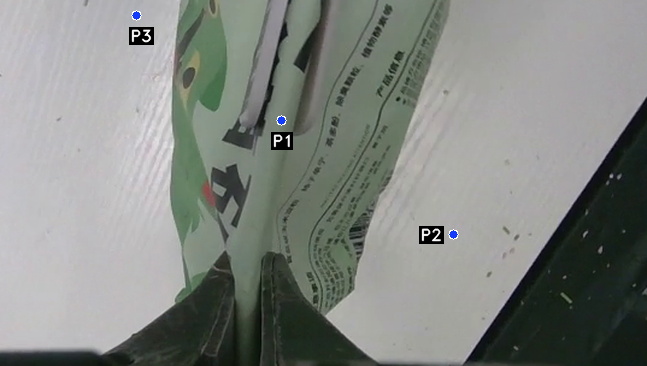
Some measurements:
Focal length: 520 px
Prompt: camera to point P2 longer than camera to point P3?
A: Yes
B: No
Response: A

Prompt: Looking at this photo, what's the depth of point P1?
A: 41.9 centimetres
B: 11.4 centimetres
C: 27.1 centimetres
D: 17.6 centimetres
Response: B

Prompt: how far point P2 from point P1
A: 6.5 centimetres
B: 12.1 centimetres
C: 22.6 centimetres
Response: C

